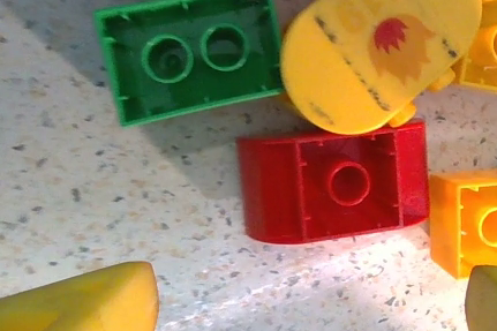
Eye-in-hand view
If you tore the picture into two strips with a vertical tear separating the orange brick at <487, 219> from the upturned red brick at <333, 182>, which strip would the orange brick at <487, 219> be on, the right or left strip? right
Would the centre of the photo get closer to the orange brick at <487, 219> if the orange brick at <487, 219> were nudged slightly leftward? yes
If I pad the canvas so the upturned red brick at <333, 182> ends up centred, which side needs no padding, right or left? left
